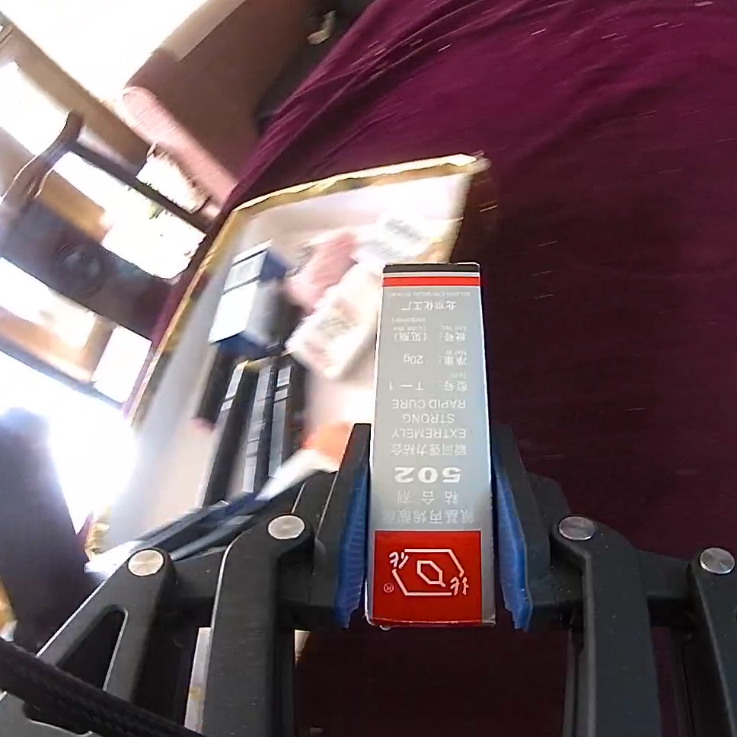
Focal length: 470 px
Distance from camera: which is greater, the maroon cloth at column 681, row 204 or the grey glue box at column 431, row 425? The maroon cloth.
How wide do my fingers need to spread to hold the grey glue box at column 431, row 425? 2.7 cm.
